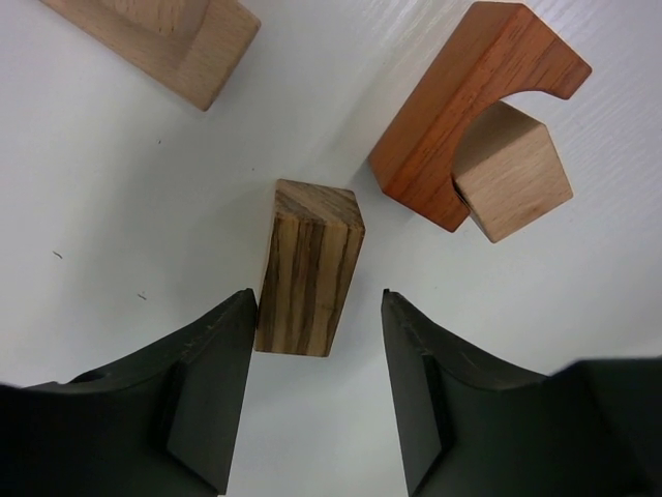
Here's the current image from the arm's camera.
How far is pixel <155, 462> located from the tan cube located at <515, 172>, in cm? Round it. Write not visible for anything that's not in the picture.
12 cm

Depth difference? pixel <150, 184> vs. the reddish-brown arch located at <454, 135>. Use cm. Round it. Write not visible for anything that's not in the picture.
3 cm

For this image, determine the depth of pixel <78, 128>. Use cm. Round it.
13 cm

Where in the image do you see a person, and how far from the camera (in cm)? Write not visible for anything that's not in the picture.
not visible

